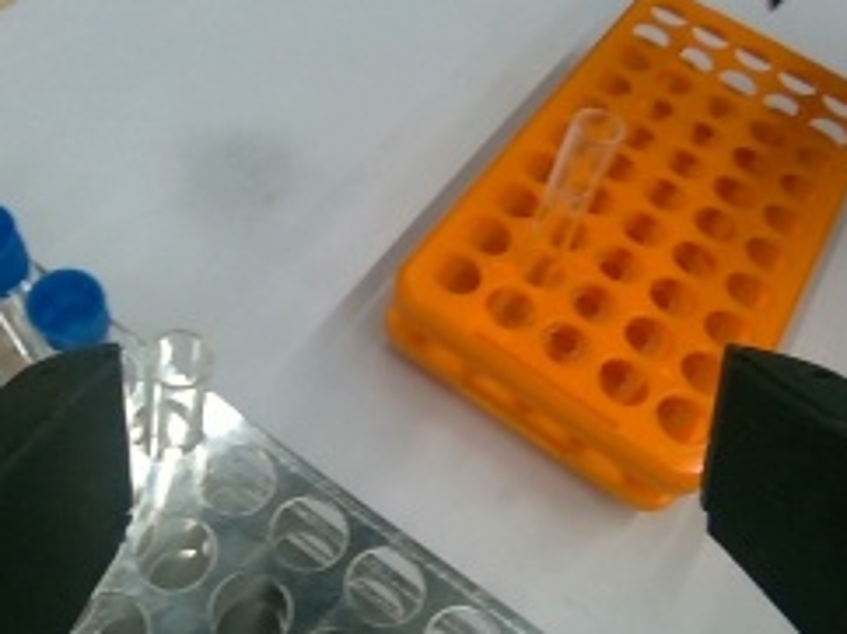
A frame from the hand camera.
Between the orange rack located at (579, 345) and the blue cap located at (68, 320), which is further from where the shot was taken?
the orange rack
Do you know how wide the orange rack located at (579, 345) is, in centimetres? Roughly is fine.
about 12 cm
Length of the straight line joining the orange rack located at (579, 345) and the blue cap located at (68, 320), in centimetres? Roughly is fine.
about 17 cm
